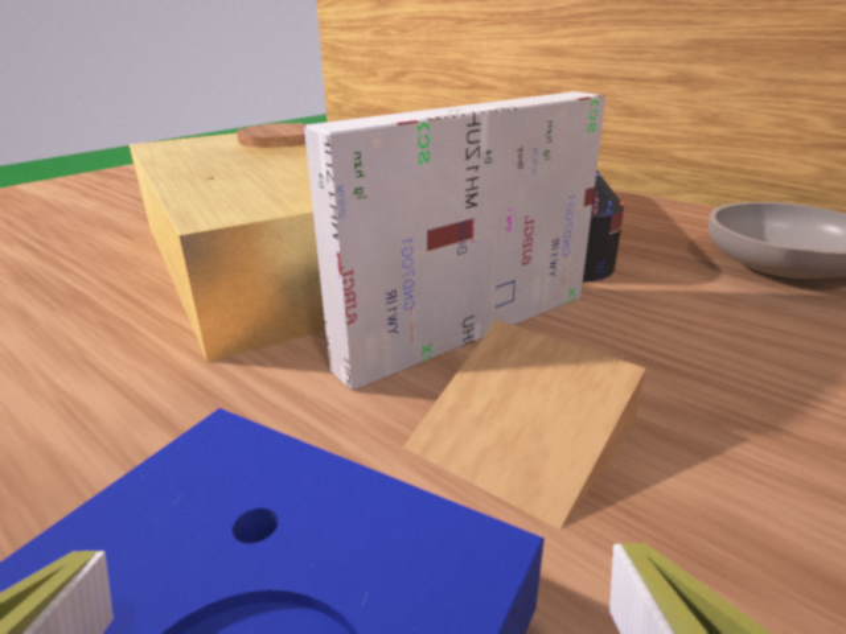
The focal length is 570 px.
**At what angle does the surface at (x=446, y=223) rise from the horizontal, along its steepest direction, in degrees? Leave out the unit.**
90

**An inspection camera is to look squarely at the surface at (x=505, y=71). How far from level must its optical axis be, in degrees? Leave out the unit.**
0

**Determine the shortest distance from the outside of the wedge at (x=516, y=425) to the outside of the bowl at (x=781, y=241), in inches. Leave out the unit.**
6.2

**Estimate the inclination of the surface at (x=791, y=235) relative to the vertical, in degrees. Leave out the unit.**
55

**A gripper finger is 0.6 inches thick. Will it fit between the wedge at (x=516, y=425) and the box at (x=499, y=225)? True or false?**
true

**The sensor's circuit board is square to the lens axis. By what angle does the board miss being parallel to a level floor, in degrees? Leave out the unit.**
62

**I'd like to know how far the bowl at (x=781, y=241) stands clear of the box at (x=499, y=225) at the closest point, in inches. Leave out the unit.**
3.6

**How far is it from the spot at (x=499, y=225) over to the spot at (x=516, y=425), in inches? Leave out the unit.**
3.7

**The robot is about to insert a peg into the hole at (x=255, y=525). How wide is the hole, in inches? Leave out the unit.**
0.4

